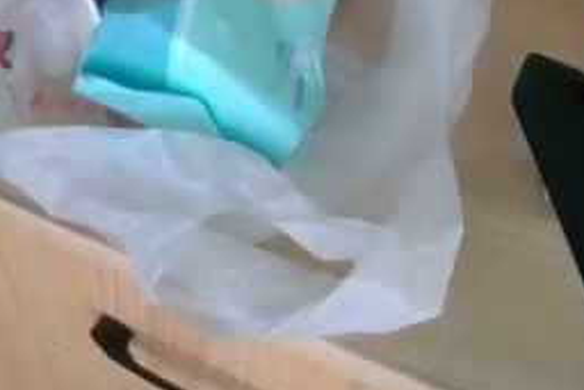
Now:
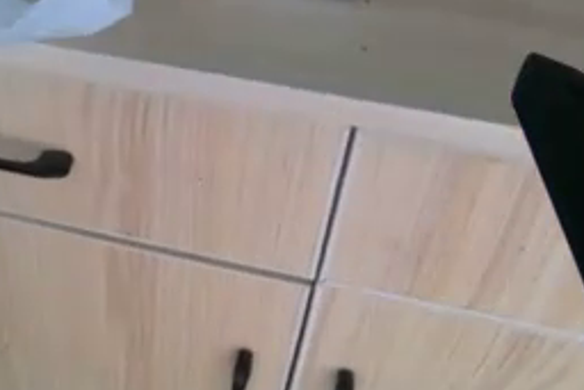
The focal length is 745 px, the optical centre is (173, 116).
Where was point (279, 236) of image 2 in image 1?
out of view
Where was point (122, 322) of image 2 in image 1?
out of view
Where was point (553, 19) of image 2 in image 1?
out of view
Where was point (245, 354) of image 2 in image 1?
out of view
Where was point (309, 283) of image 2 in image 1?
out of view
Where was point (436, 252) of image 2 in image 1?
out of view
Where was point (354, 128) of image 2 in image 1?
out of view
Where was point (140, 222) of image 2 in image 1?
out of view
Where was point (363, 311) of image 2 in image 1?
out of view
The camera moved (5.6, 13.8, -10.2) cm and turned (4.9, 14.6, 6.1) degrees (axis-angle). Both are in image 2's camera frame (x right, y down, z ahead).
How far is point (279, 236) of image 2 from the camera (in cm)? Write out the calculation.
In image 1: out of view, so can't triangulate
Depth ≈ 42.2 cm
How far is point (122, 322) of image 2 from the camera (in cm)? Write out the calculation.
In image 1: out of view, so can't triangulate
Depth ≈ 52.2 cm
